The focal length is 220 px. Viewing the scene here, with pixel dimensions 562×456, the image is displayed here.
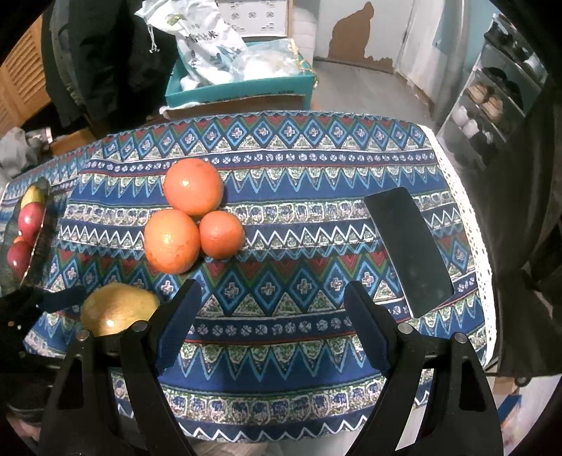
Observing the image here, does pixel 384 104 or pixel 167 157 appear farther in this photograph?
pixel 384 104

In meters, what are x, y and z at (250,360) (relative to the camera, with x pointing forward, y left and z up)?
(0.166, 0.019, -0.119)

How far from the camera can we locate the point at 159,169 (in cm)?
26.2

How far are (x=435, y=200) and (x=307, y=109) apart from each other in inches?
15.60

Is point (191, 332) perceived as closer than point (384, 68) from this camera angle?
Yes

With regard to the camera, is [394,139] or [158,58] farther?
[158,58]

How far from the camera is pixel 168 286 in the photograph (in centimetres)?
20.3

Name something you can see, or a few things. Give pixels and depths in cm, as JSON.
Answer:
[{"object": "worktop", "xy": [317, 216], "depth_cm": 24.4}]

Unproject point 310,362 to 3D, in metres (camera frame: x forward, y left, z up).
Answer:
(0.165, -0.035, -0.122)

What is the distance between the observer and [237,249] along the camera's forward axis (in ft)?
0.671

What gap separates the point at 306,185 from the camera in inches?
10.24

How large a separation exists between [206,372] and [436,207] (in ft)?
1.076

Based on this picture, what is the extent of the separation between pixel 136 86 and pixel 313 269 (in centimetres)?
70.1

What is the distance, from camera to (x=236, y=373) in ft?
0.516

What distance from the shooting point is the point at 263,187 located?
25.8 cm

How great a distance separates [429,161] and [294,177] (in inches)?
8.62

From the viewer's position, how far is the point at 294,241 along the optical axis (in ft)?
0.757

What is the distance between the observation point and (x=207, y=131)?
276mm
